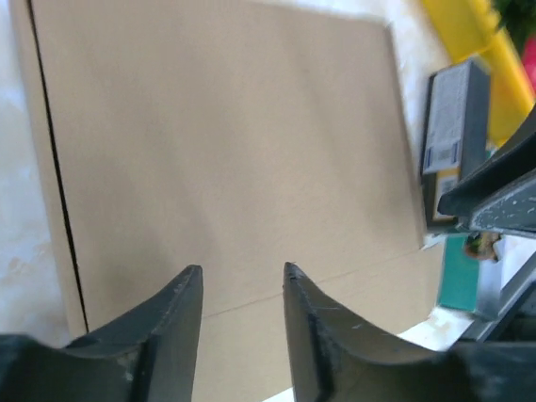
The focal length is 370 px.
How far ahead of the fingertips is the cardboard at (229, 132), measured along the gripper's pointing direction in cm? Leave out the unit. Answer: 9.7
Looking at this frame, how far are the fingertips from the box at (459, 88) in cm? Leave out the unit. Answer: 37.0
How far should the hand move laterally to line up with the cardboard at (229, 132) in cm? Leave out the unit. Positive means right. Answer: -0.8
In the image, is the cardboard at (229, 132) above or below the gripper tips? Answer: above
